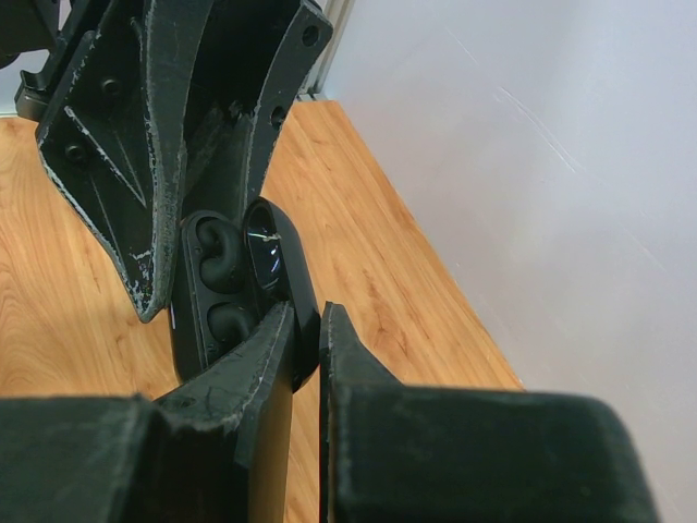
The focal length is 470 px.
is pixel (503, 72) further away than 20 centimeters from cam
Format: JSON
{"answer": true}

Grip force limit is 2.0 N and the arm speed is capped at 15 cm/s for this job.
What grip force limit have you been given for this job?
The grip force limit is 2.0 N.

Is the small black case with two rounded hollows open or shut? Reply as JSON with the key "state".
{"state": "open"}

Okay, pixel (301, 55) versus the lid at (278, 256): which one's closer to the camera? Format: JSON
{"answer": "lid at (278, 256)"}

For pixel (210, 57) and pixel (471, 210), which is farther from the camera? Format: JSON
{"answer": "pixel (471, 210)"}

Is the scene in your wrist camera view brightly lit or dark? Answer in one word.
Bright

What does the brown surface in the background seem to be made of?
It seems to be made of wood or a wood-look laminate.

